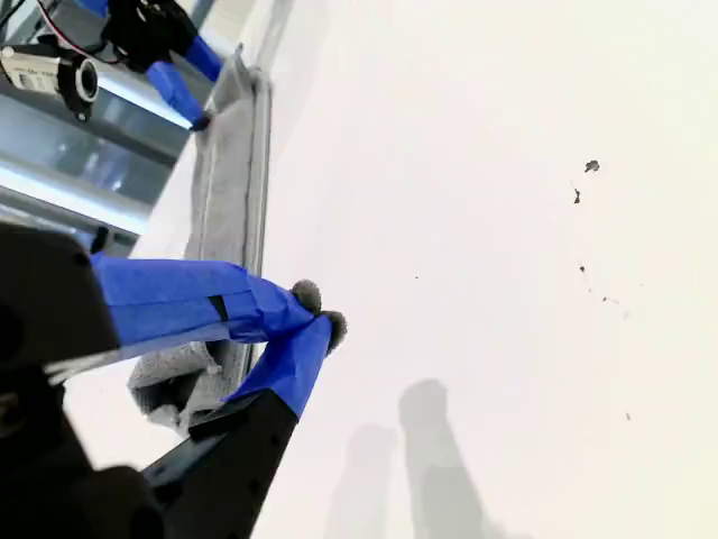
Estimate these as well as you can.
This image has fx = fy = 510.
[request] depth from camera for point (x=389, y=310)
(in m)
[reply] 0.176 m.
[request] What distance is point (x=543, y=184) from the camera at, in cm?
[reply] 13.8 cm.
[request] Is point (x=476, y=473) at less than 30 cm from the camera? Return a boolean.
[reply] True
